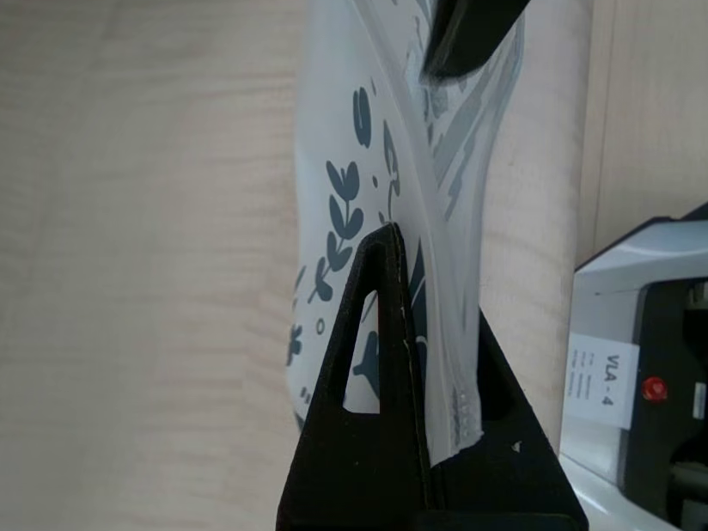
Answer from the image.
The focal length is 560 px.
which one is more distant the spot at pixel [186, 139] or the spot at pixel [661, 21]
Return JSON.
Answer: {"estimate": "spot at pixel [661, 21]"}
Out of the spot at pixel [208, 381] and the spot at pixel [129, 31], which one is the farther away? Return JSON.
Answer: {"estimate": "spot at pixel [129, 31]"}
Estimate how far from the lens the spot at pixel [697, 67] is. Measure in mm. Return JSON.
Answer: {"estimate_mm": 993}
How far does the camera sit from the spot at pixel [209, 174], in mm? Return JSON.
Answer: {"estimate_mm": 277}
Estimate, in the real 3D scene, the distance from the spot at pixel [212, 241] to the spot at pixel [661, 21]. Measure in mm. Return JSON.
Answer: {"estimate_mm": 1083}
